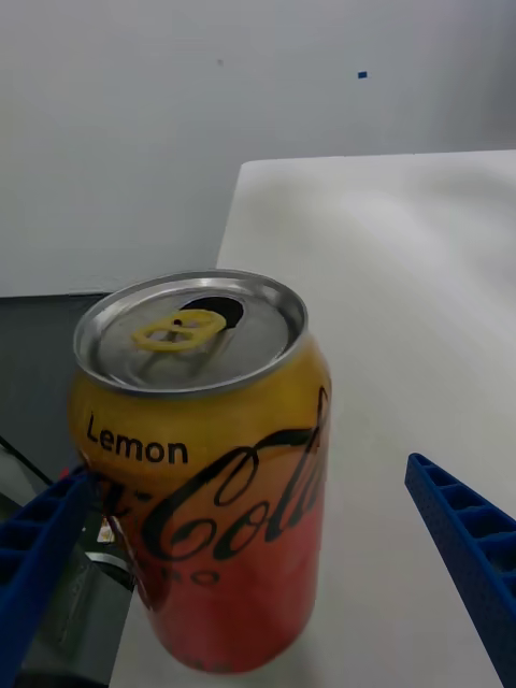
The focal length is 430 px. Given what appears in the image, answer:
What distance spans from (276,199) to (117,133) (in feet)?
3.813

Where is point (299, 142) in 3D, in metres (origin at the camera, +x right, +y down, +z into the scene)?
(0.162, -0.728, 1.493)

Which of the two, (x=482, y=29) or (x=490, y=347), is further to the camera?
(x=482, y=29)

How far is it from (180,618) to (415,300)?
1.035ft

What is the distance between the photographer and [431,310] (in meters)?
0.353

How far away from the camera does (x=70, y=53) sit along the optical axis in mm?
1343

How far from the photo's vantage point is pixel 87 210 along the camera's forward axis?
1.732m

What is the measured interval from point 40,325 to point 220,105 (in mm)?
1362

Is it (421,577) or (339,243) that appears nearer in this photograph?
(421,577)

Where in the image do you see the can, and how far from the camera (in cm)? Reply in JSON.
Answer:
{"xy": [204, 463], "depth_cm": 9.2}

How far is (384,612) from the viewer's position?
0.537ft

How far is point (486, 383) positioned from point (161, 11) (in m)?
1.481

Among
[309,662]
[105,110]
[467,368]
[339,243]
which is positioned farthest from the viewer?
[105,110]

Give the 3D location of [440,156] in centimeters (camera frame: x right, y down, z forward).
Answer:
(37.8, -38.7, 84.8)

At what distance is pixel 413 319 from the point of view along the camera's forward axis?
1.119 ft

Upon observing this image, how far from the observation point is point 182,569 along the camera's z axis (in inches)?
4.35

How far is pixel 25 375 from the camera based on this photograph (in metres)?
1.791

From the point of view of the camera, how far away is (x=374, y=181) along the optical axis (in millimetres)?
709
